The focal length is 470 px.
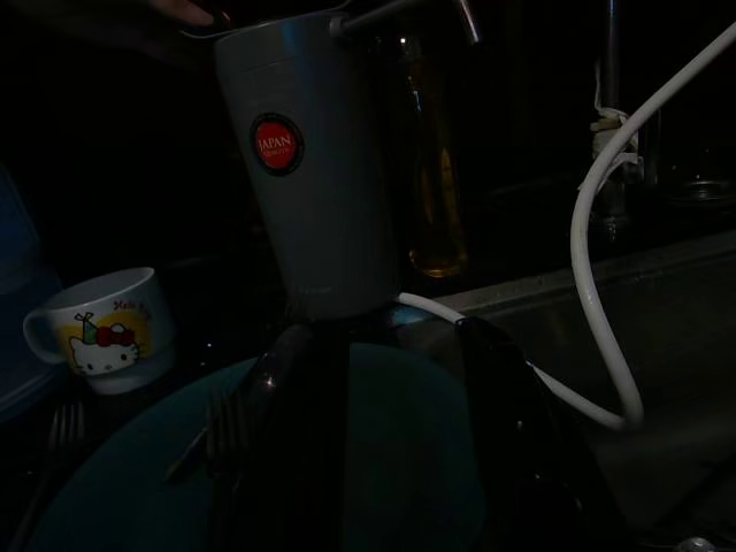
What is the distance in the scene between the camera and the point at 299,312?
1.390 feet

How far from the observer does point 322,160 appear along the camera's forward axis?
0.365 meters

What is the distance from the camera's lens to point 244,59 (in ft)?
1.118

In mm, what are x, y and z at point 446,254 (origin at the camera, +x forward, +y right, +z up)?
(462, 72, 16)

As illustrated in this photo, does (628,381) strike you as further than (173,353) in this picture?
No

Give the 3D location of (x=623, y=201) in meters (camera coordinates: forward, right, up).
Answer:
(0.481, 0.257, 0.070)

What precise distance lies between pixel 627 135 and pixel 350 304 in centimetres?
25.1

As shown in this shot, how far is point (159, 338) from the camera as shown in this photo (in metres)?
0.375

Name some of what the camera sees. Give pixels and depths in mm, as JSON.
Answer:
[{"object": "fork", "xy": [220, 430], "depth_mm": 269}]

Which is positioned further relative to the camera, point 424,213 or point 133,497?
point 424,213

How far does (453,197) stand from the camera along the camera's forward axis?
17.45 inches

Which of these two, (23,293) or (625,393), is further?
(23,293)

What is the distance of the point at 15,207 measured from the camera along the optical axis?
16.55 inches

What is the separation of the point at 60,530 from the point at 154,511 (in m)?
0.040

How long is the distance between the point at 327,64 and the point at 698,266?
38.6 cm

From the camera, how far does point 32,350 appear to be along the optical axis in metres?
0.376

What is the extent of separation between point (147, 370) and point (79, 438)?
66mm

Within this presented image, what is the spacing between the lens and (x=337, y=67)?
352mm
